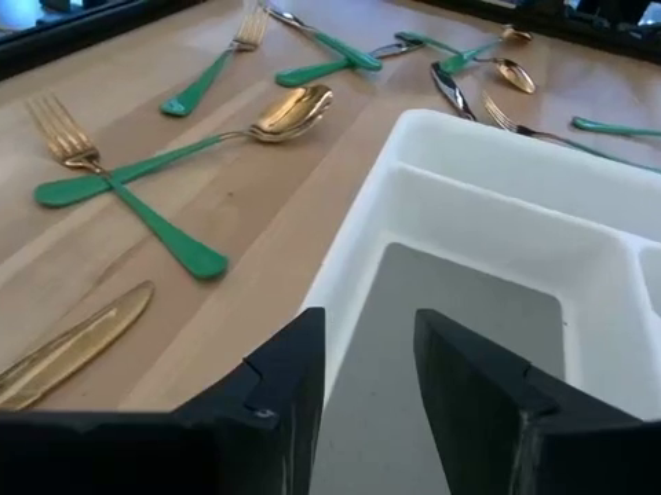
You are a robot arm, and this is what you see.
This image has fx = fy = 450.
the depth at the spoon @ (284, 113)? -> 313 millimeters.
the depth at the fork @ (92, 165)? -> 261 millimeters.
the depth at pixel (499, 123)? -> 380 millimeters.
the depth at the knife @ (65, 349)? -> 176 millimeters.
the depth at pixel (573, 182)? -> 264 millimeters.
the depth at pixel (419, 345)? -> 99 millimeters.
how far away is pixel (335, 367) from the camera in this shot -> 183 millimeters.
